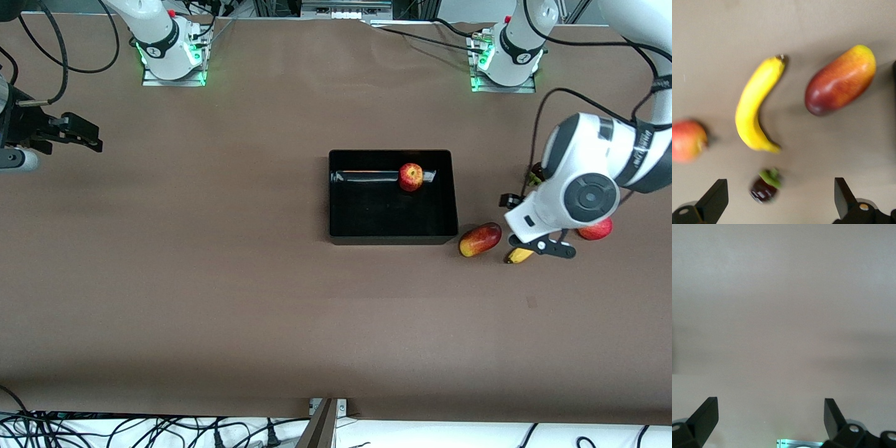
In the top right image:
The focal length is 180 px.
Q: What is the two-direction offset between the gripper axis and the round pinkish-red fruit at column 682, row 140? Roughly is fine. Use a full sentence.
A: To face the round pinkish-red fruit at column 682, row 140 head-on, the hand should translate 7 inches to the left and 0 inches up.
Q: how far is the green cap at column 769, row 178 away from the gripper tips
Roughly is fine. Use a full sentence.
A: From the fingertips, the distance to the green cap at column 769, row 178 comes to 9 inches.
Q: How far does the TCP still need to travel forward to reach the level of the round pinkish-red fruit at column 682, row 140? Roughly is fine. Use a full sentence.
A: The fingertips would come level with the round pinkish-red fruit at column 682, row 140 after a forward move of 6 inches.
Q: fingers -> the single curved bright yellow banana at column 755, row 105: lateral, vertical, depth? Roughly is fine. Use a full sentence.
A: To bring the fingertips to the single curved bright yellow banana at column 755, row 105, the gripper must move 2 inches to the left, 3 inches up and 6 inches forward.
